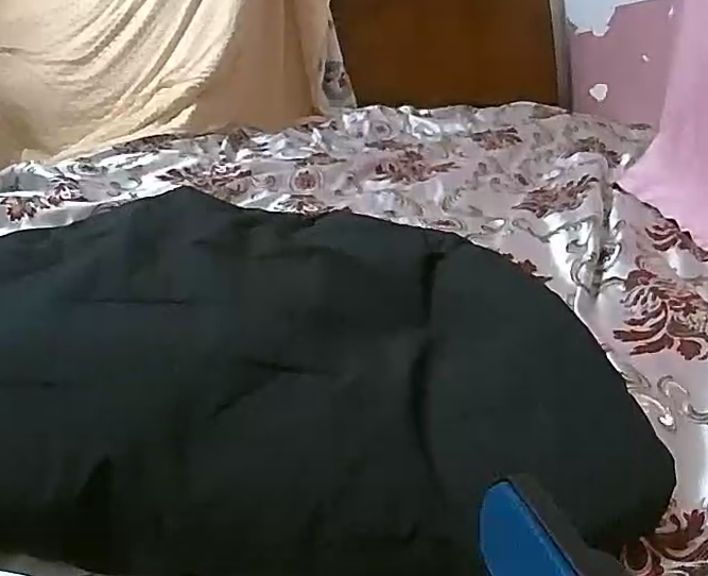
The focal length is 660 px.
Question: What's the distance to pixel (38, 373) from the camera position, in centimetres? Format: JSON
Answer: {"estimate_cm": 27.7}

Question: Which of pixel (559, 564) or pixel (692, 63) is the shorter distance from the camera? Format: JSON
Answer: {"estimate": "pixel (559, 564)"}

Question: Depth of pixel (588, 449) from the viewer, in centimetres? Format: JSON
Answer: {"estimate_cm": 28.8}

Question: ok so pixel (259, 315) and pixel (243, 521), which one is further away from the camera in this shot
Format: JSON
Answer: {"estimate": "pixel (259, 315)"}

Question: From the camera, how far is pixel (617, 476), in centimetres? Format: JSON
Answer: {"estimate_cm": 27.7}

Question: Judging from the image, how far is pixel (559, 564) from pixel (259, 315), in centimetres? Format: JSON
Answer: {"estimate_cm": 24.9}

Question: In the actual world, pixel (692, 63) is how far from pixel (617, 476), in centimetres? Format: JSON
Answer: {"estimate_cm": 95.7}

